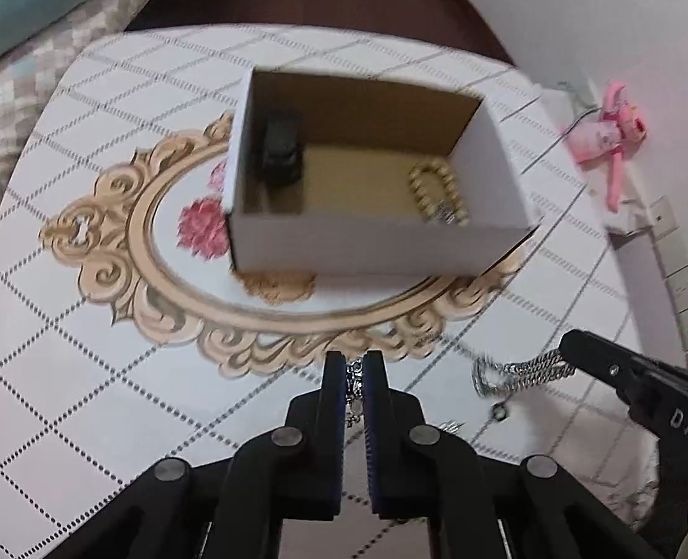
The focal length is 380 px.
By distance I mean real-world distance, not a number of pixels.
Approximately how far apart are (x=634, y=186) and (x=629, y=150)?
89mm

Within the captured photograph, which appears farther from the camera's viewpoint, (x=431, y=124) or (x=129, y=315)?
(x=431, y=124)

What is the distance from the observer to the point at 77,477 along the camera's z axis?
162 millimetres

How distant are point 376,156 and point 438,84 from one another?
5.74 inches

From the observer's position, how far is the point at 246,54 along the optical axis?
0.32 metres

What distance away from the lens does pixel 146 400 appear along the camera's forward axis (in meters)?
0.19

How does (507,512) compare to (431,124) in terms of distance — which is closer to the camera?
(507,512)

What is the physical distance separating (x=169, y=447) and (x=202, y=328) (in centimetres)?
7.5

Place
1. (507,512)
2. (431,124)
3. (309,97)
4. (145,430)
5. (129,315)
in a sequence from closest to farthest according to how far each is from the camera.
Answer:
(507,512), (145,430), (129,315), (309,97), (431,124)

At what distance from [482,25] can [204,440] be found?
1.66 m

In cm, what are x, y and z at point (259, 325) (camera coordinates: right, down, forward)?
(-5.1, 2.8, 22.4)

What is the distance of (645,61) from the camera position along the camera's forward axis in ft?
1.87

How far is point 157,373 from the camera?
0.655 feet

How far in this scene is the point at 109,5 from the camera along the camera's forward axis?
34.4cm

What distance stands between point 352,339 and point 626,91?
3.129 feet

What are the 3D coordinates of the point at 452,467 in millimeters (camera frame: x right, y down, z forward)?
(22, 38, 67)

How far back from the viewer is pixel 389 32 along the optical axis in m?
1.15

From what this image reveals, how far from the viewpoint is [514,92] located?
38.3 cm

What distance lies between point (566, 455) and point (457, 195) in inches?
8.73

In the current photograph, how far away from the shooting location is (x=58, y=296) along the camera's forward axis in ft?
0.66

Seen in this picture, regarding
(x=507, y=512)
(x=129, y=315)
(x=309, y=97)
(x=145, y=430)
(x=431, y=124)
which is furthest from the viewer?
(x=431, y=124)

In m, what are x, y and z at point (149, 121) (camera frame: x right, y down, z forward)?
(-0.164, -0.130, 0.268)
